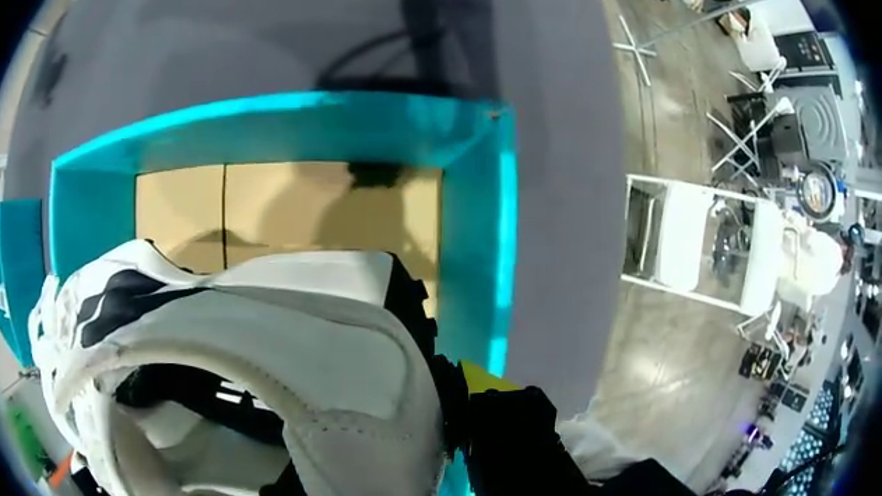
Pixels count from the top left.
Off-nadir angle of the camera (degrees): 14
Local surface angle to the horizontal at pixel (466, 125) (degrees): 87
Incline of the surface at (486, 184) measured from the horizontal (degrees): 89
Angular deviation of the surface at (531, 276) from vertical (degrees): 90
